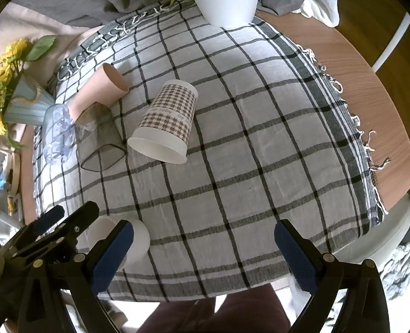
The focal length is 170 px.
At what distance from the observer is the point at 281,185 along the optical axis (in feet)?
0.653

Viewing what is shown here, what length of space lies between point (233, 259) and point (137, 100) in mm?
289

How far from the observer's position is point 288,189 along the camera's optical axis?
0.645 feet

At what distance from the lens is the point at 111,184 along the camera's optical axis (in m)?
0.247

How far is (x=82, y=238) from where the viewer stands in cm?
24.3

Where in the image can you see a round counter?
(369, 71)

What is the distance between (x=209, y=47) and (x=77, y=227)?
1.082 ft

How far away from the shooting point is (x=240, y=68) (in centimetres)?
24.1

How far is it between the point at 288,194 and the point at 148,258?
0.212 metres

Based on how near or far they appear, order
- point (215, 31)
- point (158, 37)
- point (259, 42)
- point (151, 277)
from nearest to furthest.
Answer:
point (151, 277), point (259, 42), point (215, 31), point (158, 37)

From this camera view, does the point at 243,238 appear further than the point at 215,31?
No

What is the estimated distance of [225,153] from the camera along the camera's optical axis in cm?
22.0

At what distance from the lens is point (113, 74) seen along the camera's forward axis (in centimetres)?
24.7

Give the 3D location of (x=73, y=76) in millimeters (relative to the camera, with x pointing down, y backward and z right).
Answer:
(-271, -348, -390)

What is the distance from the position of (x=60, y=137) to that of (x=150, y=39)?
0.310m

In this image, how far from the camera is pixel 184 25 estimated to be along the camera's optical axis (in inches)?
11.46

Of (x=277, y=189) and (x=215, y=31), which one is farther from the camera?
(x=215, y=31)

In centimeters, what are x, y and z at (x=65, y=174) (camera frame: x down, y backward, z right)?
(1.3, -27.7, -29.5)
